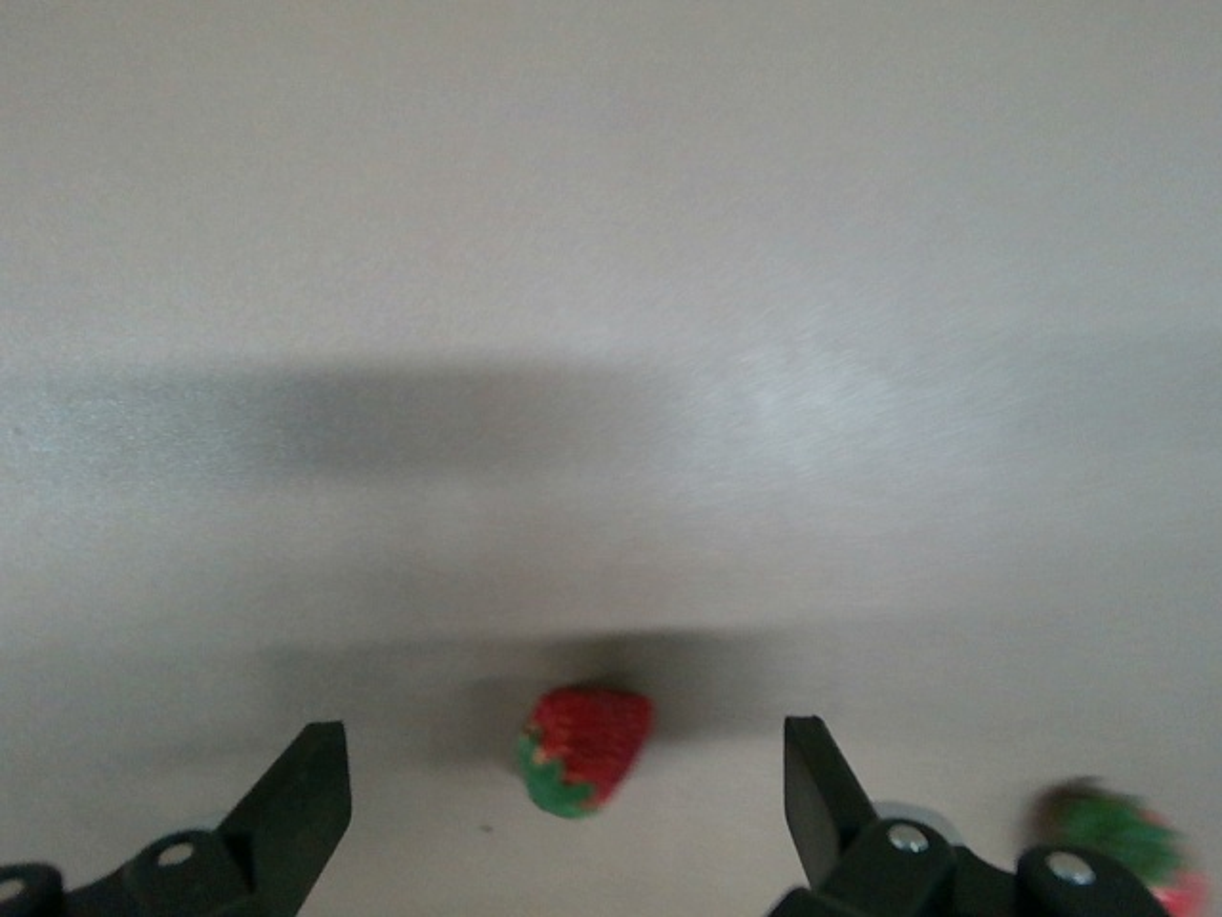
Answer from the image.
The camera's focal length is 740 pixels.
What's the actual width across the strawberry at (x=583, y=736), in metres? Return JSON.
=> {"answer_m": 0.028}
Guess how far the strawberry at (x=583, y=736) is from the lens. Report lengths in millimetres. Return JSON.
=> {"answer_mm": 186}
